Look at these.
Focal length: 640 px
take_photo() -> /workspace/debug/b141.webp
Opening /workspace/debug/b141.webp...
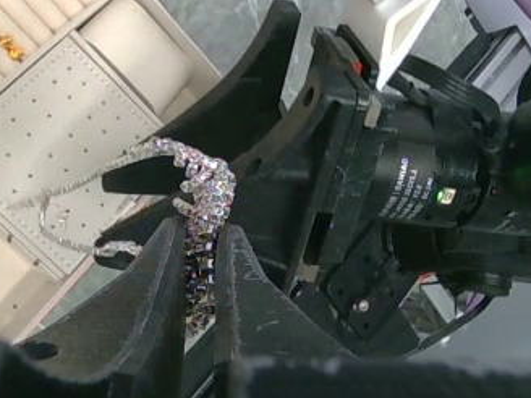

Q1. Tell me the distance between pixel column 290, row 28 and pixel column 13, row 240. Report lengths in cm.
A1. 18.6 centimetres

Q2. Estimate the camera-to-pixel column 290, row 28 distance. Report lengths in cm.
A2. 27.9 centimetres

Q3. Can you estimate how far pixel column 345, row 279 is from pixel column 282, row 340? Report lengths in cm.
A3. 46.8 centimetres

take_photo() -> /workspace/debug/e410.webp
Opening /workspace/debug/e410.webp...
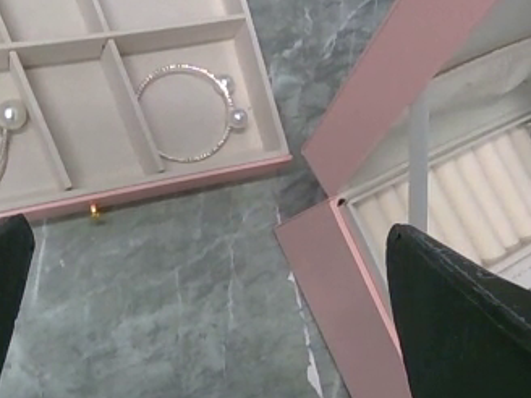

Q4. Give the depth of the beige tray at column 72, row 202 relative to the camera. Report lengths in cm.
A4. 31.1 centimetres

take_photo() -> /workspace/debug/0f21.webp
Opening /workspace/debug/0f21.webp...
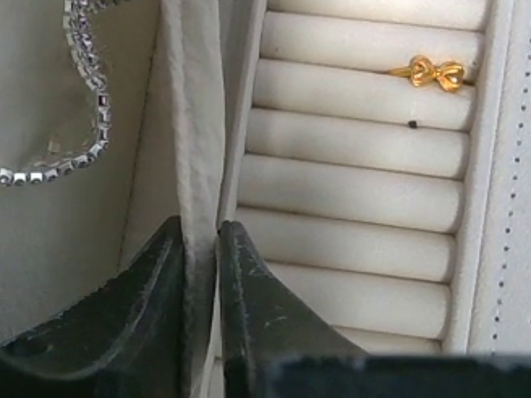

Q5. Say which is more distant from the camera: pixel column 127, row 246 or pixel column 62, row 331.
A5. Pixel column 127, row 246

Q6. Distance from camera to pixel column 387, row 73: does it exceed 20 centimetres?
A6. No

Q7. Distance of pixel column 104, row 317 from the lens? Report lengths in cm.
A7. 8.8 centimetres

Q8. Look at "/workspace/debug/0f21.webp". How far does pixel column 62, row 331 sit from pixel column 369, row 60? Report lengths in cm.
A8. 11.5 centimetres

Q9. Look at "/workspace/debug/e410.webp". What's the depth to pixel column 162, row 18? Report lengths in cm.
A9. 36.8 centimetres

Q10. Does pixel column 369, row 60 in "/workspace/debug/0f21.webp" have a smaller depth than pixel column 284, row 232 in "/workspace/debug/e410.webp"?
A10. Yes

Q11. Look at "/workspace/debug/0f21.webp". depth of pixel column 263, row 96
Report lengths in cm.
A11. 16.8 centimetres

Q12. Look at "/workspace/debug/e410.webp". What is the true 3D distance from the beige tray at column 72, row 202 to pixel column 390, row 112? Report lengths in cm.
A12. 16.4 centimetres

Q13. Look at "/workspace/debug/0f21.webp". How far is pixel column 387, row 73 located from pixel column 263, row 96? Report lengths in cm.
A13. 3.4 centimetres

